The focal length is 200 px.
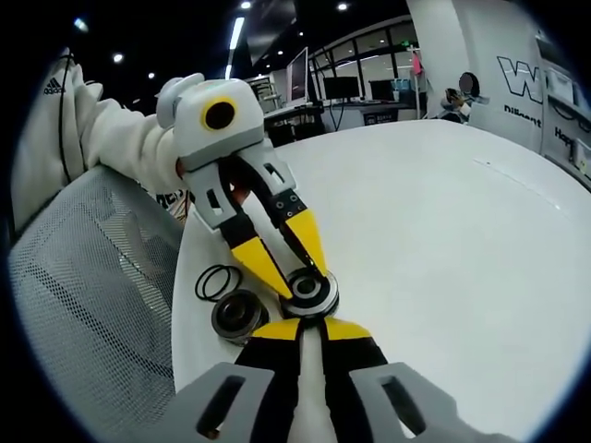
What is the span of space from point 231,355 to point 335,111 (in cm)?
237.4

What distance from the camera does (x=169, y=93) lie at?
0.329 ft

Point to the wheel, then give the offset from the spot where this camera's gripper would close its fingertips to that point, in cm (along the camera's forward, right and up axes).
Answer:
[309, 293], offset (-0.2, 0.0, 1.8)

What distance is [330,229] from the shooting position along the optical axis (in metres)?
0.203

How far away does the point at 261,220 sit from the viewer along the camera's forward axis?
9.65 inches

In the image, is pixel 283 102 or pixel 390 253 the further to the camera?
pixel 283 102

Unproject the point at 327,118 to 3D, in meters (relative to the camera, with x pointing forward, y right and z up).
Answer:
(2.085, 0.276, 1.299)

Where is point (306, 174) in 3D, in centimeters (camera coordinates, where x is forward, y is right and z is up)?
(33.8, 0.3, 9.2)

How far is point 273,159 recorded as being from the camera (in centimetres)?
15.7

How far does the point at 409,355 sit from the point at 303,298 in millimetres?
80

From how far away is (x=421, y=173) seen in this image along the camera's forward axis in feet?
0.891

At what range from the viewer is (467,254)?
13.2 centimetres

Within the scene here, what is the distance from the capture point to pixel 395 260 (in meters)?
0.152

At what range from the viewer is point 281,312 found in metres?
0.136

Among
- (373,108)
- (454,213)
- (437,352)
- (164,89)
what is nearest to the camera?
(437,352)

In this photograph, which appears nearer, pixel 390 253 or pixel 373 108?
pixel 390 253

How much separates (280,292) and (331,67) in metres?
5.305

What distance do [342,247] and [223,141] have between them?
13.8cm
